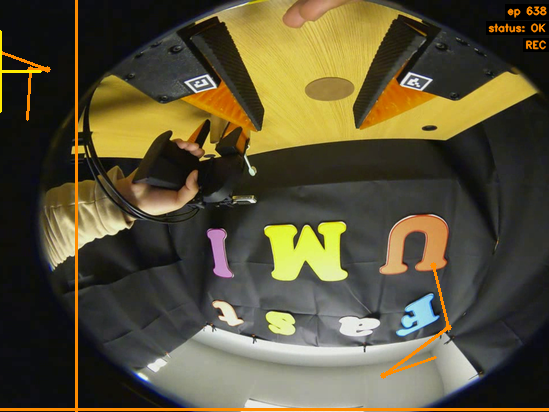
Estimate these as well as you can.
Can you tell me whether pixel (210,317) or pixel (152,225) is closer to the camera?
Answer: Pixel (152,225)
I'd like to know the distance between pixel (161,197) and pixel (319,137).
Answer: 50.5 centimeters
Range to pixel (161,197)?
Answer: 23.7 centimeters
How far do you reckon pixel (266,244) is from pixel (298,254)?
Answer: 15.2 centimeters
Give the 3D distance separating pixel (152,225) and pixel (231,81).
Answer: 107.6 centimeters
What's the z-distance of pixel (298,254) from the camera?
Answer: 73.5 centimeters
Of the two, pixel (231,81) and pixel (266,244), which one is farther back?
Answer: Pixel (266,244)
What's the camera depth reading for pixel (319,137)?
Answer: 54.8 centimeters
